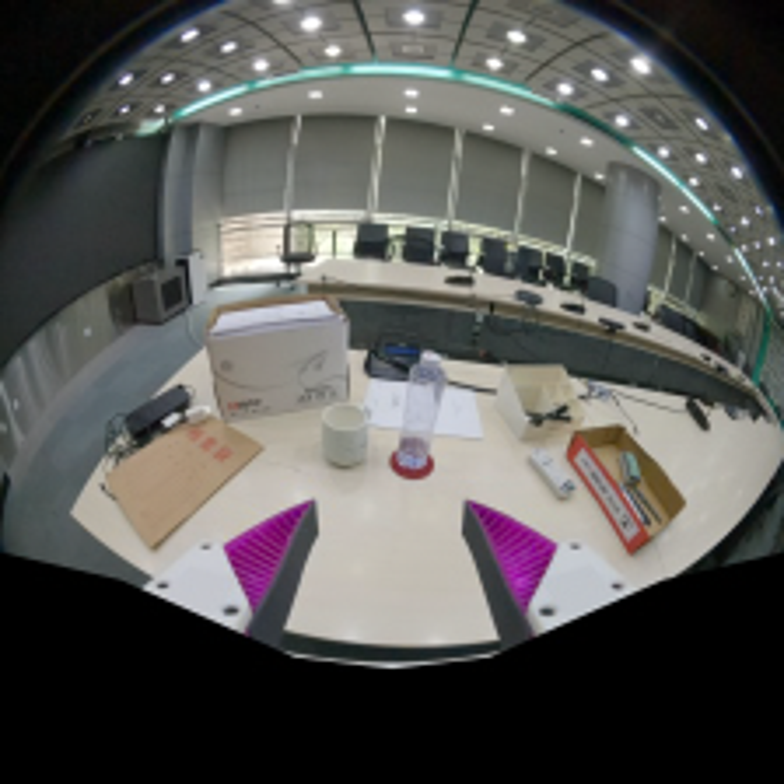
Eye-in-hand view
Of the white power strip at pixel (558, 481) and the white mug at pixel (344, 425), the white mug is taller.
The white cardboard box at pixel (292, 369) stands 20 centimeters high.
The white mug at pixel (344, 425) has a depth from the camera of 61 centimeters.
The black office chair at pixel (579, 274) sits 525 centimeters from the camera.
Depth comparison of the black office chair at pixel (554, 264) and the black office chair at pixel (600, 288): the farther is the black office chair at pixel (554, 264).
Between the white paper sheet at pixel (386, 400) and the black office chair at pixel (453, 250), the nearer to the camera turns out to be the white paper sheet.
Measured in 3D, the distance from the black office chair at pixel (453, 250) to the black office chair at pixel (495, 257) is 74 centimeters.
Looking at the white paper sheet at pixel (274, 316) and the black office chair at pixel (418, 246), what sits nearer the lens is the white paper sheet.
